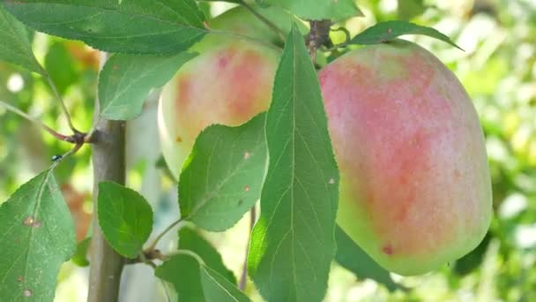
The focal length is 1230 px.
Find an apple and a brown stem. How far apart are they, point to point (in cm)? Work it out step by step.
Apple: at (405, 156), depth ≈ 40.5 cm
Brown stem: at (245, 267), depth ≈ 55.9 cm
Difference in the image plane ≈ 7.6 cm
Depth difference = 55.9 − 40.5 = 15.4 cm
Total distance = √(difference in the image plane² + depth difference²) = √(7.6² + 15.4²) = 17.2 cm
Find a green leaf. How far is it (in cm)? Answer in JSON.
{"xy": [223, 175], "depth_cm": 43.2}
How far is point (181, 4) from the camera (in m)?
0.421
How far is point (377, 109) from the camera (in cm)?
40.6
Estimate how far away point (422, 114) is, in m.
0.410
